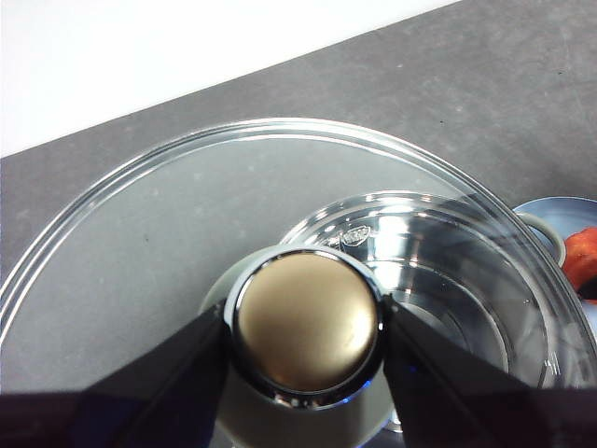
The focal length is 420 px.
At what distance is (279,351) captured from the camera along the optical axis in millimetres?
105

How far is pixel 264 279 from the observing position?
112 mm

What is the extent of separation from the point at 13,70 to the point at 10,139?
0.12m

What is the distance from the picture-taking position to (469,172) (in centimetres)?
58.4

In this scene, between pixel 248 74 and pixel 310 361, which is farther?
pixel 248 74

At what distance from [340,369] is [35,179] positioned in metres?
0.72

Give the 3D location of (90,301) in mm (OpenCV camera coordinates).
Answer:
(-261, 94, 518)

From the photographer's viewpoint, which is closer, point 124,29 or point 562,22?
point 124,29

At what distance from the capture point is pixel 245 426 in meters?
0.11

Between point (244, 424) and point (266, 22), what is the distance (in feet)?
2.35

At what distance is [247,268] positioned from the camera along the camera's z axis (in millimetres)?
114

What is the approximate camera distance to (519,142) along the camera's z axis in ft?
1.99

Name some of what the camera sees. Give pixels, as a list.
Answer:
- glass lid (139, 243)

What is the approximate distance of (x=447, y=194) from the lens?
7.30 inches

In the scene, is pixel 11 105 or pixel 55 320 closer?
pixel 55 320

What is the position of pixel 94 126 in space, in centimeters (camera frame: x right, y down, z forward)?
(-36.2, -16.9, 73.1)

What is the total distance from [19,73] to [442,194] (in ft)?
2.17

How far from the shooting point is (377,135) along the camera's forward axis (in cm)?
19.2
